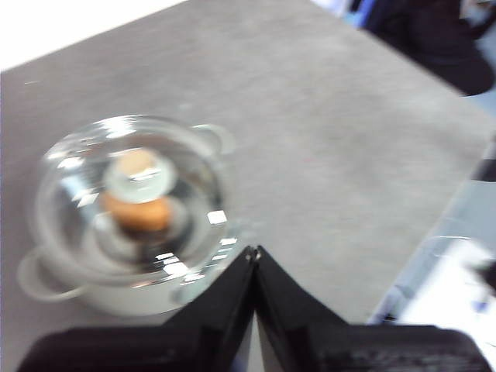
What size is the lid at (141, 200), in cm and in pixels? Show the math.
Actual size ≈ 22.4 cm
Opposite edges: (35, 200), (226, 200)
Size in pixels = 226 - 35 = 191 px
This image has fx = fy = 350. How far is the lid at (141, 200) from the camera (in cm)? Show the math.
Distance from the camera = focal length · actual size / size in pixels = 350 · 22.4 / 191 = 41.0 cm
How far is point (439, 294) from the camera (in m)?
0.616
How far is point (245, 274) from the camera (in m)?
0.106
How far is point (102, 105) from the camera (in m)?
0.672
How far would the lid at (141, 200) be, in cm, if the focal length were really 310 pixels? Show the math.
Distance from the camera = focal length · actual size / size in pixels = 310 · 22.4 / 191 = 36.4 cm
